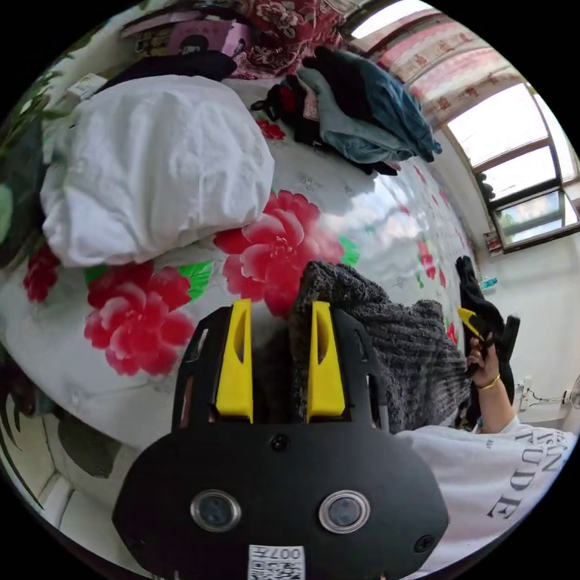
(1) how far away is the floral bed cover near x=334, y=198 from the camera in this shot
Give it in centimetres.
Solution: 33.0cm.
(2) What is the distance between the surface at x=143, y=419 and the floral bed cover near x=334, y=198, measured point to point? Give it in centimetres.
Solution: 44.8cm.
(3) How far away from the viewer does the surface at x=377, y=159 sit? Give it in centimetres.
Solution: 38.7cm.
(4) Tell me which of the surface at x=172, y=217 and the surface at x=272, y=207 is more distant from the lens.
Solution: The surface at x=272, y=207.
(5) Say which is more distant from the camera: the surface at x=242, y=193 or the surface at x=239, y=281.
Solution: The surface at x=239, y=281.
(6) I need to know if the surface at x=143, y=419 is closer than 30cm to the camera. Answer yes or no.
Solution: Yes.
